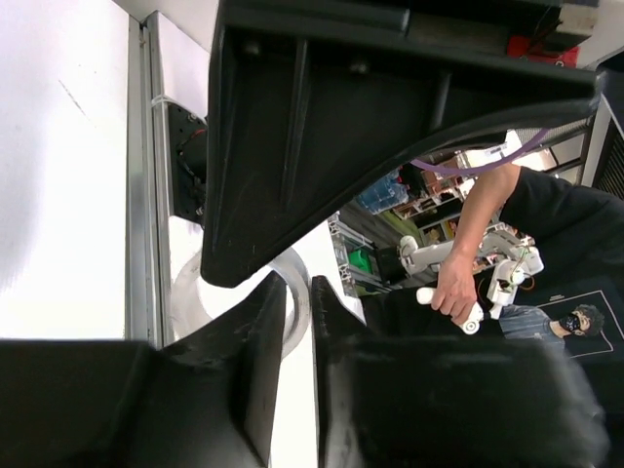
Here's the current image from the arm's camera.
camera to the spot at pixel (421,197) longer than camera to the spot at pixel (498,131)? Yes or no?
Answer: yes
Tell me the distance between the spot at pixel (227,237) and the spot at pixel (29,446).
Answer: 0.094 m
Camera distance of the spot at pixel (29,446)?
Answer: 0.029 m
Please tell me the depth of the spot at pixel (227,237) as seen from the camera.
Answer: 0.121 m
